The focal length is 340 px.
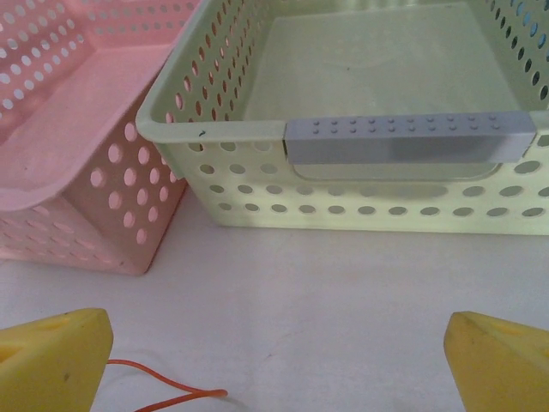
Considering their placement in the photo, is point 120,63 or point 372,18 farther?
point 120,63

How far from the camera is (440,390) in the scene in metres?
0.134

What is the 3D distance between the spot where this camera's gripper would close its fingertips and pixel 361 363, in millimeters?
72

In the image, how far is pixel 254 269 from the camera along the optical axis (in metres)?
0.182

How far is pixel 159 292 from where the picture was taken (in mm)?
183

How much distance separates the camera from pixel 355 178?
147 millimetres

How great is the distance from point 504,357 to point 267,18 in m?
0.346

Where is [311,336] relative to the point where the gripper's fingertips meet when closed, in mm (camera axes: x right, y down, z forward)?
(17, 27, 62)

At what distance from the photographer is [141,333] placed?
0.170 meters

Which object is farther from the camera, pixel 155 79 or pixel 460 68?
pixel 460 68

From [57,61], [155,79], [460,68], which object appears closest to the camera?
[155,79]

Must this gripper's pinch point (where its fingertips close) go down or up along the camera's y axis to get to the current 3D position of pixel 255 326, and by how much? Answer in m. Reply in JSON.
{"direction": "down", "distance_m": 0.025}

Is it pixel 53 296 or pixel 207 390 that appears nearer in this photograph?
pixel 207 390

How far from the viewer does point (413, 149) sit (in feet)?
0.375

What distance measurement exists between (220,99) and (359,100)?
0.341 ft

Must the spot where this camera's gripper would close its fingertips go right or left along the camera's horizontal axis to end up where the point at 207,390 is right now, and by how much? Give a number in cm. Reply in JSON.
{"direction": "left", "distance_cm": 3.0}

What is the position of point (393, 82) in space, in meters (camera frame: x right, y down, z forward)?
(0.092, -0.094, 0.257)

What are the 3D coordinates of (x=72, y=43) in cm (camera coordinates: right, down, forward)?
(-21.3, -17.3, 35.5)

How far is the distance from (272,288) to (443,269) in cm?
8.5

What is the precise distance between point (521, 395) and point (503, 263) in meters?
0.114

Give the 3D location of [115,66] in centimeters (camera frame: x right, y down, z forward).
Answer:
(-16.6, -14.7, 35.3)

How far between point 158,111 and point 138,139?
0.023 m

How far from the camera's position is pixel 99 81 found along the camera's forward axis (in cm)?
33.8

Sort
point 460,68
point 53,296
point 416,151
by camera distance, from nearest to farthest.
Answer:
point 416,151 → point 53,296 → point 460,68

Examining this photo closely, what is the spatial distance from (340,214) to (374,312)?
0.050m

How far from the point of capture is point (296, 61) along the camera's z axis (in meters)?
0.296

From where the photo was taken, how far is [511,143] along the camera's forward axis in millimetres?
107
